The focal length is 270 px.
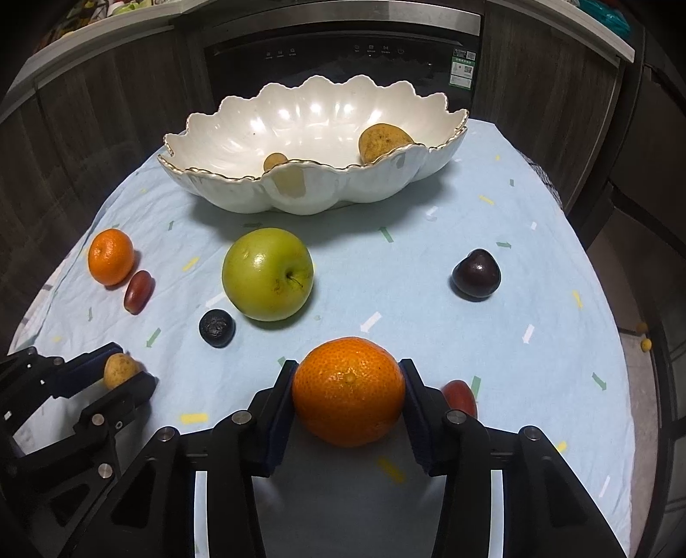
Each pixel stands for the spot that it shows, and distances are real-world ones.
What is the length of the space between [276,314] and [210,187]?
0.287ft

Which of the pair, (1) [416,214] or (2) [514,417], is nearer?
(2) [514,417]

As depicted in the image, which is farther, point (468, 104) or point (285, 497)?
point (468, 104)

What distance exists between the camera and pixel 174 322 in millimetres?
143

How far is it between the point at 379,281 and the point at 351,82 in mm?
294

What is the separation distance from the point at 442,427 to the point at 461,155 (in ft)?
0.956

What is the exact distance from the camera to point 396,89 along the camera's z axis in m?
0.264

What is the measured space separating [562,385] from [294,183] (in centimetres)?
18.8

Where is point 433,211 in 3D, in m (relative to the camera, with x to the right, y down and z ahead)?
(0.071, -0.054, 0.197)

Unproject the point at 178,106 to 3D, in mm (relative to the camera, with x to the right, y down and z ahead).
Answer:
(-384, -411, 438)

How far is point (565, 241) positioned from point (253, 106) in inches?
14.81

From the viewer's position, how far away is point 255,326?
0.140 meters

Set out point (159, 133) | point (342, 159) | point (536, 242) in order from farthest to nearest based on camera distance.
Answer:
point (159, 133), point (342, 159), point (536, 242)

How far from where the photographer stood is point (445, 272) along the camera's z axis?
0.522 ft

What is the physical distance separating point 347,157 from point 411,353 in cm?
19.9

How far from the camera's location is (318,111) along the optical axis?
299mm

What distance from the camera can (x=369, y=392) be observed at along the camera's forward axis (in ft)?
0.278

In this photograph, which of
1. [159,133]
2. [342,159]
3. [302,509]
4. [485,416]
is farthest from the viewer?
[159,133]

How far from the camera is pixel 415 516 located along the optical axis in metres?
0.076

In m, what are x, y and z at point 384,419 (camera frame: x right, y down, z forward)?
(0.015, 0.050, 0.085)

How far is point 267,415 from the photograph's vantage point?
0.076m

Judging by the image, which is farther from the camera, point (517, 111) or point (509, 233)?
point (517, 111)

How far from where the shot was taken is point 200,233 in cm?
19.5
